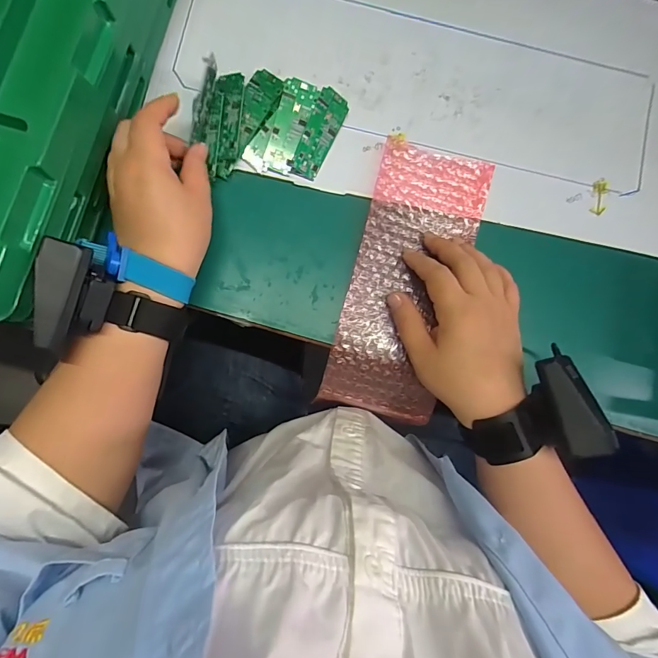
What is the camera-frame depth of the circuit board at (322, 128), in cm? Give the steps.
Edge pixels: (337, 92), (300, 177)
Real size across the view ≈ 7.8 cm
Size in pixels = √((337 - 300)² + (177 - 92)²) = 93 px
Focal length ≈ 400 px
Depth = focal length × real size / size in pixels = 400 × 7.8 / 93 = 33.5 cm
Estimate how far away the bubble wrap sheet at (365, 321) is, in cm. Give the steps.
Edge pixels: (441, 154), (372, 411)
Real size across the view ≈ 22.6 cm
Size in pixels = √((441 - 372)² + (411 - 154)²) = 266 px
Depth = focal length × real size / size in pixels = 400 × 22.6 / 266 = 34.0 cm
